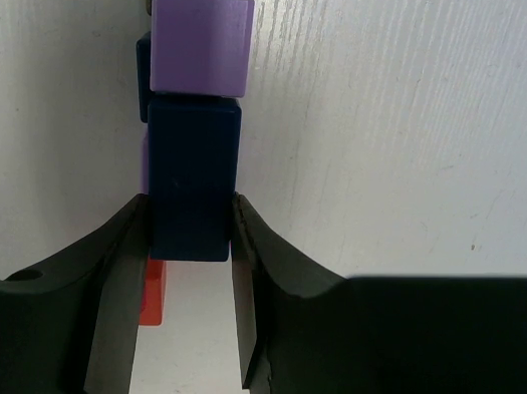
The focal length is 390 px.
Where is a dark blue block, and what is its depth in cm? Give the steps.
Pixel: (193, 130)
Endpoints: (150, 177), (235, 177)
Size in the image = 235 - 150 = 85 px
Actual size ≈ 2.9 cm
Depth = focal length · actual size / size in the image = 390 · 2.9 / 85 = 13.3 cm
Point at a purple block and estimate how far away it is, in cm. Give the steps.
Pixel: (202, 32)
Endpoints: (151, 40), (249, 47)
Size in the image = √((249 - 151)² + (47 - 40)²) = 98 px
Actual size ≈ 3.0 cm
Depth = focal length · actual size / size in the image = 390 · 3.0 / 98 = 11.9 cm
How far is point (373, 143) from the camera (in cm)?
18.0
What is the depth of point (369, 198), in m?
0.191
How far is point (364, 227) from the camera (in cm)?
19.8
